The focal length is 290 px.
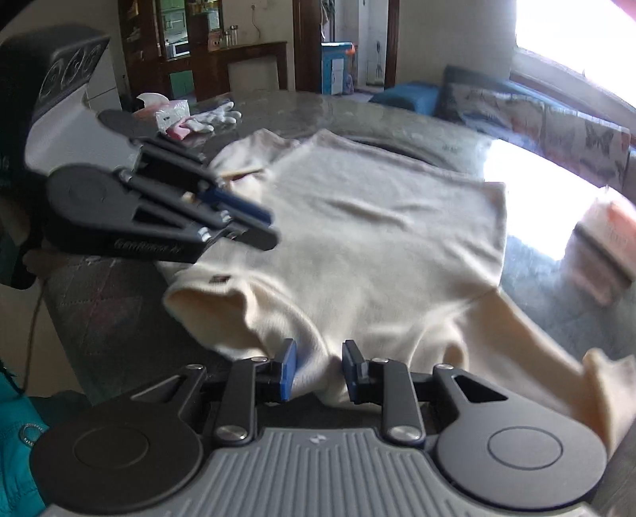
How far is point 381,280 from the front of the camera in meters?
0.215

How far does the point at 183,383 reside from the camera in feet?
0.247

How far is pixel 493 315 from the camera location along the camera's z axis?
0.630 feet

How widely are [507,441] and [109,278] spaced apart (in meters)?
0.301

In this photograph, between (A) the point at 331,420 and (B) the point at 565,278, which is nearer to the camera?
(A) the point at 331,420

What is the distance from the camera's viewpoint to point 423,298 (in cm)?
21.4

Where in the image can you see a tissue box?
(167, 114)

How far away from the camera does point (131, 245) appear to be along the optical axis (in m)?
0.132

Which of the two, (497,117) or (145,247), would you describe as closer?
(145,247)

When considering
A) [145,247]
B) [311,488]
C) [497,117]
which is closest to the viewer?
[311,488]

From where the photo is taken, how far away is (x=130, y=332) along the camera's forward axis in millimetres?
191

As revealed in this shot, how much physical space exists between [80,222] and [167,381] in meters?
0.092

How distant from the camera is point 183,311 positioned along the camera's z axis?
0.164 m

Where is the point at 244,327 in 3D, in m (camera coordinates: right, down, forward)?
(-0.041, 0.030, 0.159)

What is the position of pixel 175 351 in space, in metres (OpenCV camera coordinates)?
(-0.092, 0.050, 0.171)

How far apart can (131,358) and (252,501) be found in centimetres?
18.4

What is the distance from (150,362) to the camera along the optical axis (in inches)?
6.89

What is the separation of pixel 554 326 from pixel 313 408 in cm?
24.0
